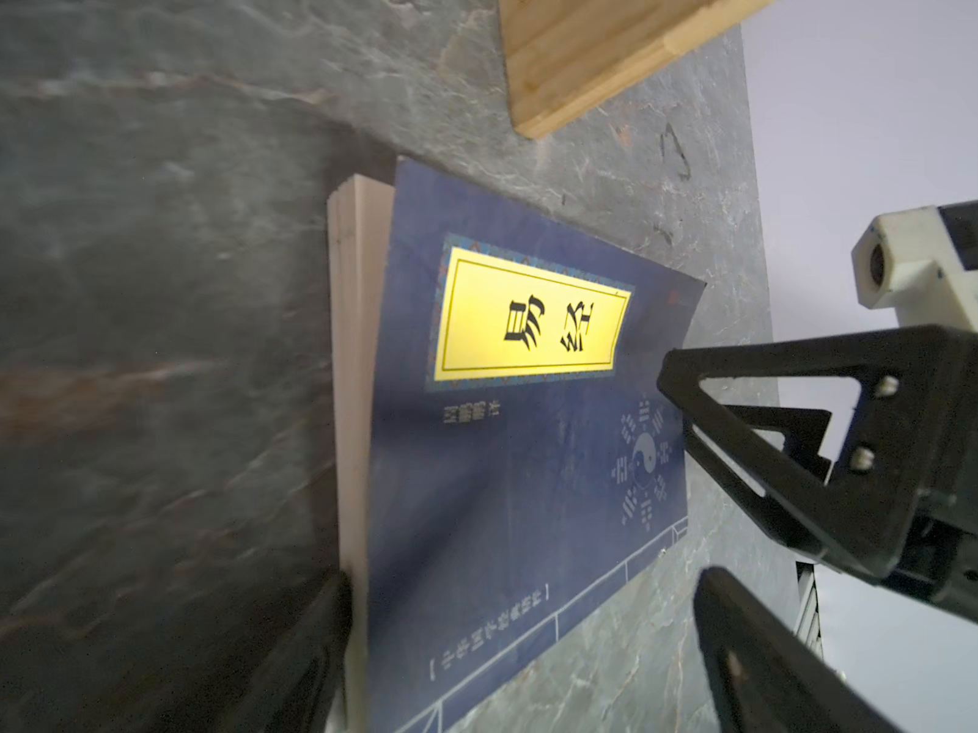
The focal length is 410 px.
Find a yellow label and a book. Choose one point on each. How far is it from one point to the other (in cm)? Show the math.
Yellow label: pixel (529, 322), depth ≈ 12.3 cm
Book: pixel (513, 482), depth ≈ 12.5 cm
Gap in the image plane ≈ 4.5 cm
Depth gap = 12.5 - 12.3 = 0.2 cm
Distance = √(gap in the image plane² + depth gap²) = √(4.5² + 0.2²) = 4.5 cm
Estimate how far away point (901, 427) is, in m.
0.11
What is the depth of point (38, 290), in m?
0.07
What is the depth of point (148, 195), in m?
0.08
